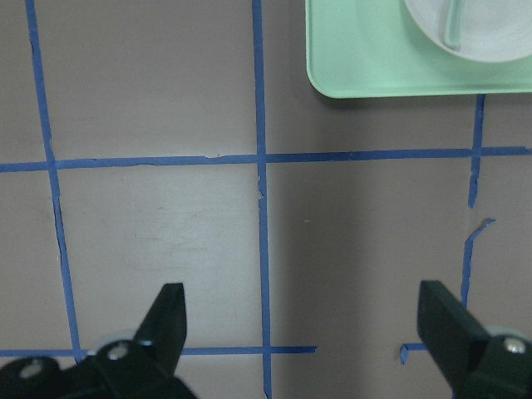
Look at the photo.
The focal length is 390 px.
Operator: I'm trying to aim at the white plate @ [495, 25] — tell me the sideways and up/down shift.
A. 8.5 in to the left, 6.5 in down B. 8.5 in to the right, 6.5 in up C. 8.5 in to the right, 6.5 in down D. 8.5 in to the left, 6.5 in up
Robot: B
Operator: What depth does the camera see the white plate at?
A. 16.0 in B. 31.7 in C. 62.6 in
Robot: A
